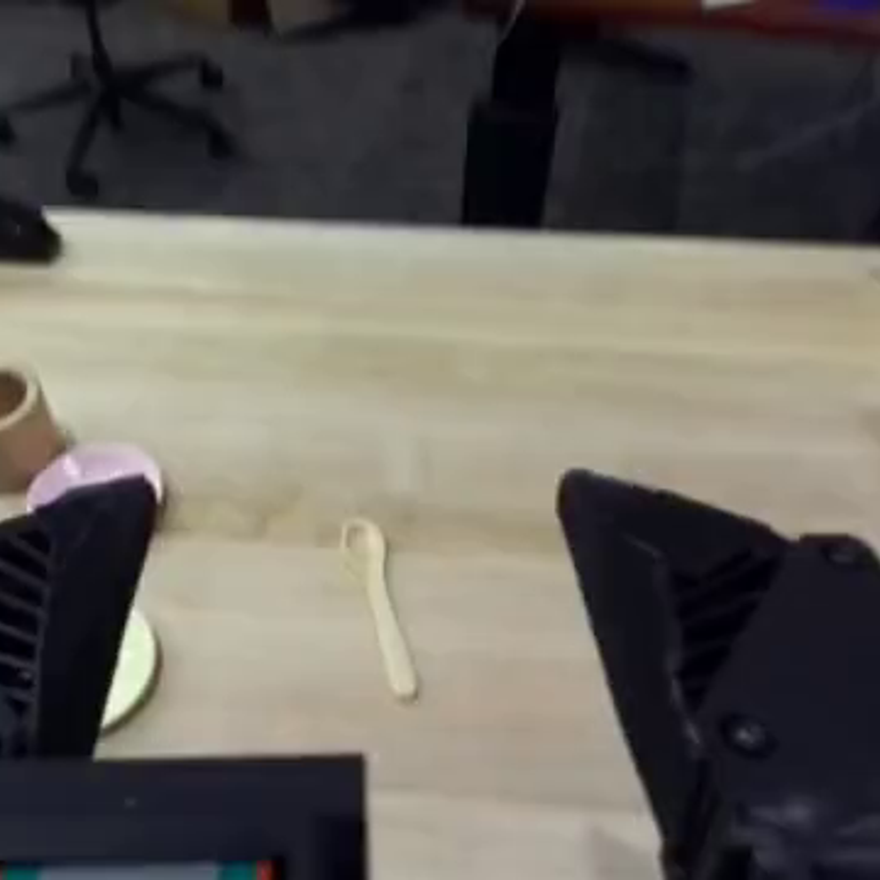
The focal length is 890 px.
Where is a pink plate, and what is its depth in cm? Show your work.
Position in the image: (91, 463)
Edge pixels: (35, 478), (160, 469)
Span in the image = sqrt((160 - 35)^2 + (478 - 469)^2) = 125 px
Real span ≈ 7.4 cm
Distance from the camera = focal length * real span / span in the image = 890 * 7.4 / 125 = 52.7 cm
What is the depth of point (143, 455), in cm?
54.6
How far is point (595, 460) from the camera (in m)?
0.556
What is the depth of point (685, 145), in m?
2.376
